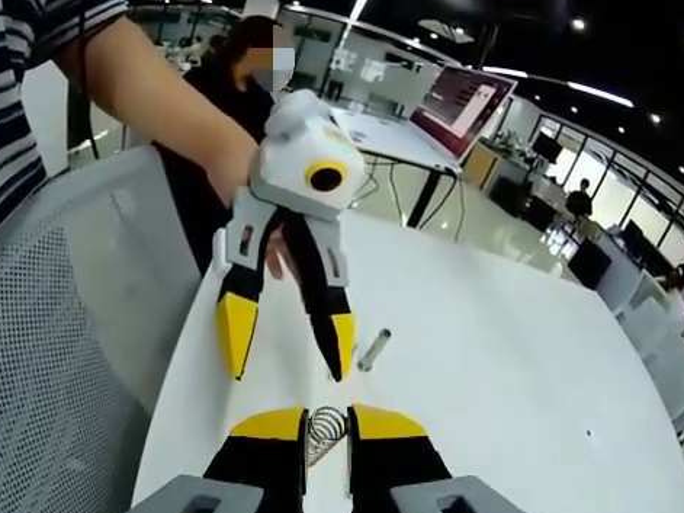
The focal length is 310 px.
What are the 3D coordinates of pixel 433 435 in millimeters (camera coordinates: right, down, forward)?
(98, 181, 269)

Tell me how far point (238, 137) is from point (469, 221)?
3.647 metres

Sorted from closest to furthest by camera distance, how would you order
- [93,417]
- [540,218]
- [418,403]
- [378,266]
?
[93,417] < [418,403] < [378,266] < [540,218]

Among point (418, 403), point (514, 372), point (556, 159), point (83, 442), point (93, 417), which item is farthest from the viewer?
point (556, 159)

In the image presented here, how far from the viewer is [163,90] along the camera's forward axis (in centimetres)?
21.3

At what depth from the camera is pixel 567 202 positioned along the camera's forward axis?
4.301 meters

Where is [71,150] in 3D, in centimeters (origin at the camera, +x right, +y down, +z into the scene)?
(-223.6, -95.7, 173.2)

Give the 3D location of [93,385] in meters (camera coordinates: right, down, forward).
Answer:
(-0.193, 0.099, 0.167)

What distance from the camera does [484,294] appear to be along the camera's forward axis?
541 millimetres

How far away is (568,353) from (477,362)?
297mm

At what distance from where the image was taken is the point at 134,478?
0.552 ft

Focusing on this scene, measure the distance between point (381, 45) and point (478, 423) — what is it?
5927 mm

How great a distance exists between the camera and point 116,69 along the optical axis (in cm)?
18.6

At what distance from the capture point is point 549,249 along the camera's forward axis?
13.393 ft

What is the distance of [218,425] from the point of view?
0.214 metres

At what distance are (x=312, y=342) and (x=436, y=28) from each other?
6036 millimetres

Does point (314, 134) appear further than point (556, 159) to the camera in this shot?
No

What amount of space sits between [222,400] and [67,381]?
138 mm

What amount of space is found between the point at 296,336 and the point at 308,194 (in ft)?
0.573

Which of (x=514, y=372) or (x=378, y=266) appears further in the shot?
(x=378, y=266)

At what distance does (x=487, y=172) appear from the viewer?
181.90 inches

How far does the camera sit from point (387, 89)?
4.916 metres

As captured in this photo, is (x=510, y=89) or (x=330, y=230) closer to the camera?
(x=330, y=230)
